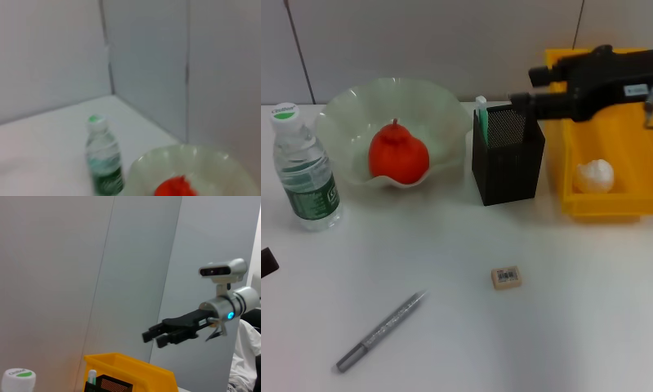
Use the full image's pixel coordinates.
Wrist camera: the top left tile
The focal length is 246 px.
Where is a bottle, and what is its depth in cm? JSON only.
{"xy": [103, 157], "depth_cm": 40.8}
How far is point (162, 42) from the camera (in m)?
0.561
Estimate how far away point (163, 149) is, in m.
0.513
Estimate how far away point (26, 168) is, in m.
0.564
